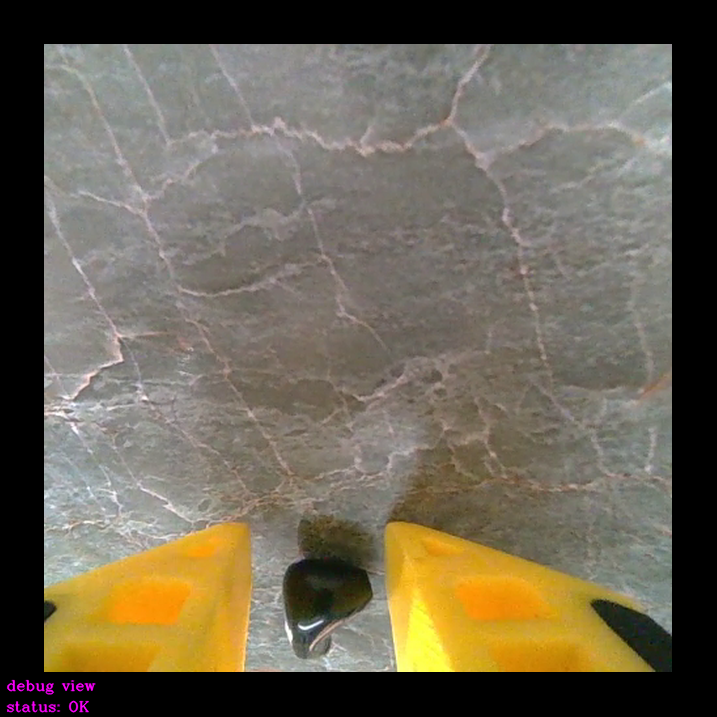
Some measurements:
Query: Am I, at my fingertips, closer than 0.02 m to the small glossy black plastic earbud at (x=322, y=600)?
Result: yes
